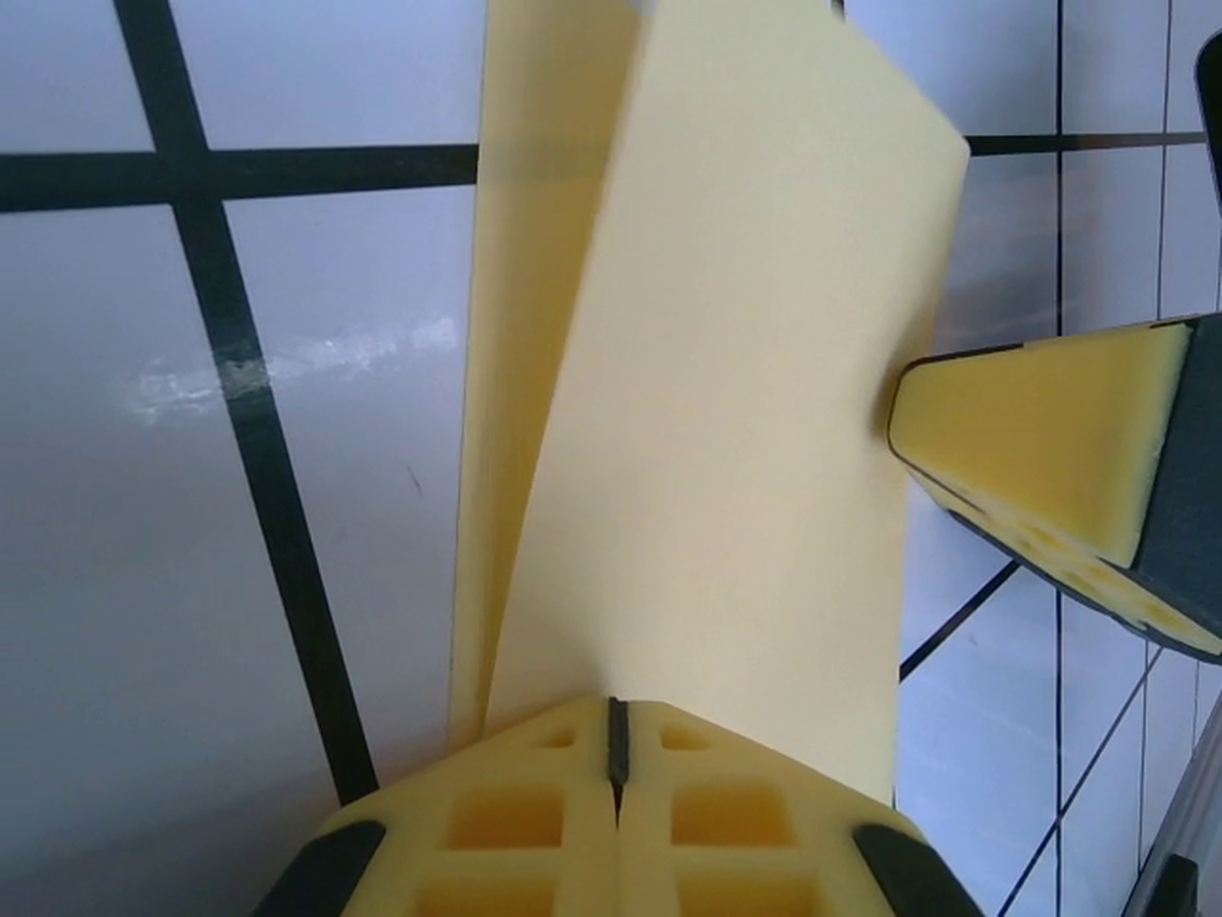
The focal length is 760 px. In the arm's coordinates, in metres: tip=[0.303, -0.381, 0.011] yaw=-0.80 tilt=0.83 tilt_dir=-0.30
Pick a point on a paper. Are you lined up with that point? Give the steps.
Paper: pixel (711, 549)
Going straight down, the gripper lands at: (598, 728)
Gap right in the picture: about 0.021 m
Gap up in the picture: about 0.020 m
Picture right, in the arm's axes = (cos(yaw), sin(yaw)) = (cos(-0.80), sin(-0.80)) = (0.697, -0.717)
Picture up, in the arm's axes = (-sin(yaw), cos(yaw)) = (0.717, 0.697)
Move = gap right * picture right + gap up * picture up = 0.021 * (0.697, -0.717) + 0.020 * (0.717, 0.697) = (0.029, -0.001) m
Goal = tip + move = (0.303, -0.381) + (0.029, -0.001) = (0.332, -0.382) m
Distance to move = sqrt(0.029^2 + (-0.001)^2) = 0.029 m
Lined up (within 0.02 m)? 0.029 >= 0.02, so no
